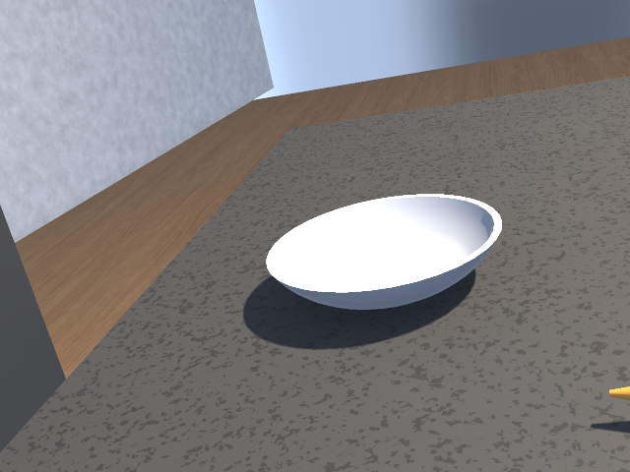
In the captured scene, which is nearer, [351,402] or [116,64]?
[351,402]

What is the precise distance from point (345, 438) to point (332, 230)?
0.134 m

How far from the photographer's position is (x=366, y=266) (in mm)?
321

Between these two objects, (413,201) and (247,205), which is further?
(247,205)

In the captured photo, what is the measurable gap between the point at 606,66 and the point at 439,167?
3.839 m

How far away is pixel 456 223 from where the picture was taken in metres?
0.325

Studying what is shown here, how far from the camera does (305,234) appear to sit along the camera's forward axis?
33.5 centimetres

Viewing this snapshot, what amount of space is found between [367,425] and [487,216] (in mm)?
115

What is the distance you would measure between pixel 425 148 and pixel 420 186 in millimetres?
71

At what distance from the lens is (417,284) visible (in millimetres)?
264

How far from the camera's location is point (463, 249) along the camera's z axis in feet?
1.022

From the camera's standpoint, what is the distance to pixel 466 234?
316mm

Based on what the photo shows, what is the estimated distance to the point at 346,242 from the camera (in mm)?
340

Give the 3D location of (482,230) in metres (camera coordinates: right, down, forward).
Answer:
(0.067, -0.002, 0.306)

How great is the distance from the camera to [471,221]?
31.8 centimetres

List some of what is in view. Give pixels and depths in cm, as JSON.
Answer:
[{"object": "bowl", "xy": [385, 250], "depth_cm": 33.3}]

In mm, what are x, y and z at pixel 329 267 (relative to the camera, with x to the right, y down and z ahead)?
(6, 14, 327)

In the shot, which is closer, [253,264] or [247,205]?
[253,264]
